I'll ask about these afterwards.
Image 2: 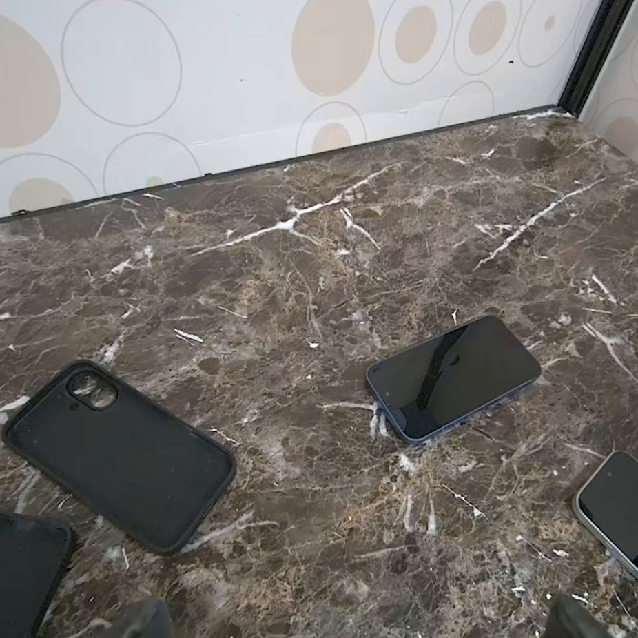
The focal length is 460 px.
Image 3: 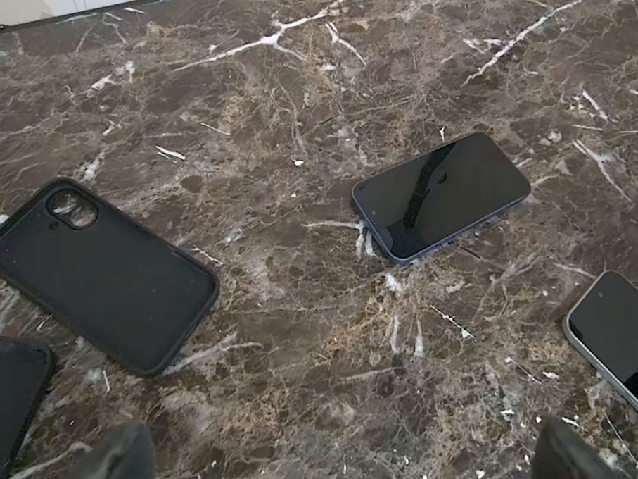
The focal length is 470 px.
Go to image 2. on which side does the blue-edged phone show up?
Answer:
right
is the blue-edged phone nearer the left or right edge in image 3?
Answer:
right
